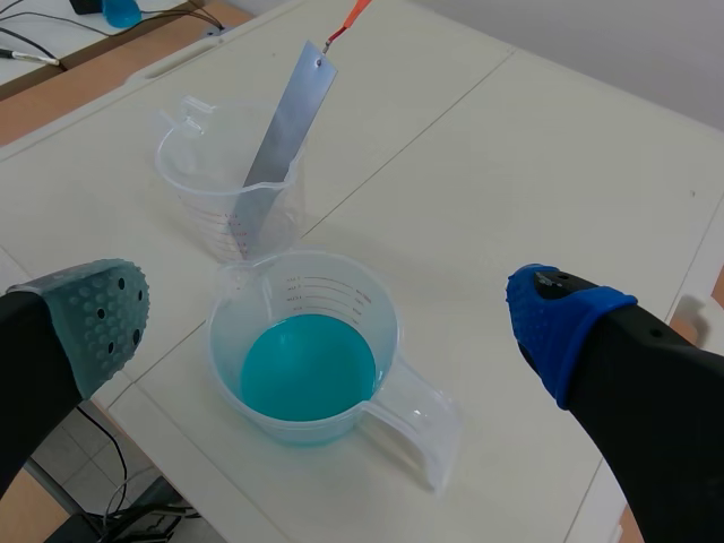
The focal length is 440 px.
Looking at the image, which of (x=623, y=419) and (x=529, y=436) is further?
(x=529, y=436)

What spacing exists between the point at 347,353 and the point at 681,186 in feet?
1.168

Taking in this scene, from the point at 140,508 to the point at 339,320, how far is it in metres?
0.335

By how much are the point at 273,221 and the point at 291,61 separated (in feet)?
0.892

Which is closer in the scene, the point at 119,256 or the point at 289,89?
the point at 289,89

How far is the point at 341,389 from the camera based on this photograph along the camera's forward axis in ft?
0.877

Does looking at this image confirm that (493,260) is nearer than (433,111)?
Yes

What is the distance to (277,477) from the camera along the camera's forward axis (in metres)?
0.257

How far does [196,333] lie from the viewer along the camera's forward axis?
0.305 meters

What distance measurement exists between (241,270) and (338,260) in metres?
0.052

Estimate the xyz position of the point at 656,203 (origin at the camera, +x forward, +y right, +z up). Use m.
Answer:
(0.394, 0.260, 0.059)

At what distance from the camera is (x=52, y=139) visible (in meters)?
0.400

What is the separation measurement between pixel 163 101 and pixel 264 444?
1.160ft

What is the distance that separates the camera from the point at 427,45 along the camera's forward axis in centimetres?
51.8

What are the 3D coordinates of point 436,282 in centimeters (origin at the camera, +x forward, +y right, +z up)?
(33.8, 5.2, -1.0)

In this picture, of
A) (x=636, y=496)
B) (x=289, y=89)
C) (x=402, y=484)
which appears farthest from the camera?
(x=289, y=89)

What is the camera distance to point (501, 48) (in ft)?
1.713

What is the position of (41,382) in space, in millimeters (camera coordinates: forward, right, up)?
(81, -61, -21)

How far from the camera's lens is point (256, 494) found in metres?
0.252

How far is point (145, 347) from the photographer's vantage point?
0.976ft

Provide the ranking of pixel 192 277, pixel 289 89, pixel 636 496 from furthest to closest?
pixel 192 277
pixel 289 89
pixel 636 496

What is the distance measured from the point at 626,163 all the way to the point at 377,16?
345 mm

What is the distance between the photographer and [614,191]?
39.9 cm
